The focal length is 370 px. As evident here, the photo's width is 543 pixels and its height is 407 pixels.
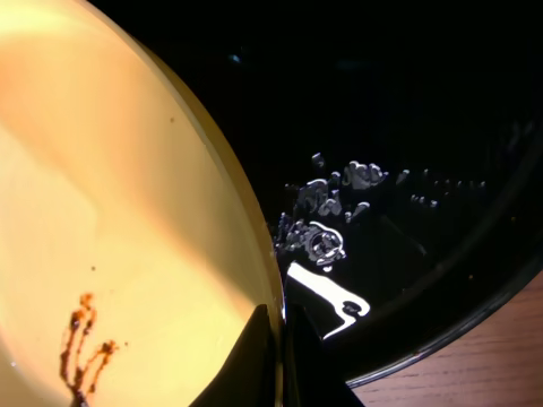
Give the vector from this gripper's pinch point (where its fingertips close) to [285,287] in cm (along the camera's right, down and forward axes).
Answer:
(0.6, 0.6, 8.3)

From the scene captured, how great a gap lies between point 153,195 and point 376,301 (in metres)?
0.112

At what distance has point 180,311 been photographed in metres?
0.124

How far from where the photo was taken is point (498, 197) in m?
0.150

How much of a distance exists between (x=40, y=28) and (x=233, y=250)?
9.0 centimetres

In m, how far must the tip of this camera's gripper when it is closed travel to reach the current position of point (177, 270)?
0.045

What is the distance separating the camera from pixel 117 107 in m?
0.116

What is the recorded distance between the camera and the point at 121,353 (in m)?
0.133

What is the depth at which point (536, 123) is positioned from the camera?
0.140 meters

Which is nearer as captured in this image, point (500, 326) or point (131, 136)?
point (131, 136)

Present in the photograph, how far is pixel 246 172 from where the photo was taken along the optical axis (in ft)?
0.543

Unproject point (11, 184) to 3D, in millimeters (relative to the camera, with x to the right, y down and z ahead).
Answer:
(-96, -7, 136)

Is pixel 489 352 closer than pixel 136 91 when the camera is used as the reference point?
No

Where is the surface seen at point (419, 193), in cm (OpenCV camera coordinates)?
(6.3, -0.4, 15.5)

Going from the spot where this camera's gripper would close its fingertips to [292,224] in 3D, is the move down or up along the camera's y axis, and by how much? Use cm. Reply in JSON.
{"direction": "up", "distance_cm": 2.5}

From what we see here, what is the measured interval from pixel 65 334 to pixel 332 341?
11.7 centimetres

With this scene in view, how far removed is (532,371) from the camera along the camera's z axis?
0.568 ft

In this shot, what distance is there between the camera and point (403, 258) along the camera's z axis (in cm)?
16.4

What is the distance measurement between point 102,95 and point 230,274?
2.73 inches

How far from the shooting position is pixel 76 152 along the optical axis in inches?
4.93

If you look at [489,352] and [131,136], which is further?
[489,352]

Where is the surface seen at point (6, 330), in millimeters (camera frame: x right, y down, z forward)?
(-109, 52, 151)

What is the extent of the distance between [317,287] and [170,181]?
9.1 centimetres

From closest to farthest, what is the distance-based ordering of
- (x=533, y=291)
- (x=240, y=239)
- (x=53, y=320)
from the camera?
1. (x=240, y=239)
2. (x=53, y=320)
3. (x=533, y=291)

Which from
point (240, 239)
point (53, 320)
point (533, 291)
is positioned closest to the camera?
point (240, 239)

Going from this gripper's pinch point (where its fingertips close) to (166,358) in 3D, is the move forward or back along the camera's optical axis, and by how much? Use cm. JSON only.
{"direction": "forward", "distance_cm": 3.2}
